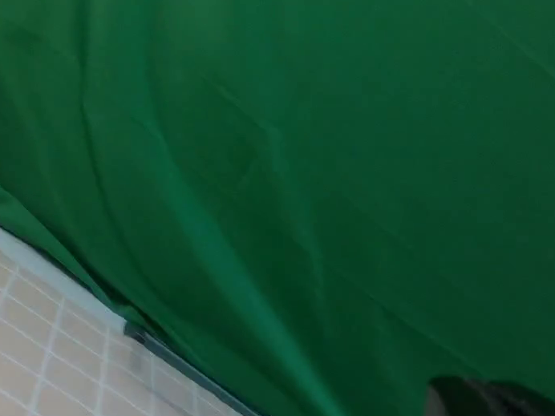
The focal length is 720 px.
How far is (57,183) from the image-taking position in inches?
24.72

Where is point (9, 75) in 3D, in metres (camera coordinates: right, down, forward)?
(-0.227, -0.113, 0.604)

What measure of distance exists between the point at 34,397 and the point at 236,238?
0.271 metres

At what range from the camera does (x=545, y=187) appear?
695 mm

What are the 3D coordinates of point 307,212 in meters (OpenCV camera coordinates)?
(0.028, 0.004, 0.675)

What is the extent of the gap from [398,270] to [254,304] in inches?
5.54

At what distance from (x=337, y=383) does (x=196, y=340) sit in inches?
5.94

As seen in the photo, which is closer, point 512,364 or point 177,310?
point 177,310

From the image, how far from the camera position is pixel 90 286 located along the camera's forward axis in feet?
2.106

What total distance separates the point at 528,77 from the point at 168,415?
1.388 feet

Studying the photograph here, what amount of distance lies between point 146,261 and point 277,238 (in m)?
0.124

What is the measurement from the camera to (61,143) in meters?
0.622

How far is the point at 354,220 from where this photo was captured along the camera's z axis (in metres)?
0.684

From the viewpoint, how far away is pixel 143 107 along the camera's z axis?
62.8cm

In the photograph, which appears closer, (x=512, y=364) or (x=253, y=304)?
(x=253, y=304)

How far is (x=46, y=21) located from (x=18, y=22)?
0.073 ft

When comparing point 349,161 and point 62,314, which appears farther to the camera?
point 349,161

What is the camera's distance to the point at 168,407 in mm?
568

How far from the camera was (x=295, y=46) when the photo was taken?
633mm

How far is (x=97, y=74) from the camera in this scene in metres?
0.616

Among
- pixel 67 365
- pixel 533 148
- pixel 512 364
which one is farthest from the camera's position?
pixel 512 364

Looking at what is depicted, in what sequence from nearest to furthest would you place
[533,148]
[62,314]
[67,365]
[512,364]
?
[67,365] < [62,314] < [533,148] < [512,364]

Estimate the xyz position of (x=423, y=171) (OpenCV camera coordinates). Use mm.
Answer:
(132, -33, 679)
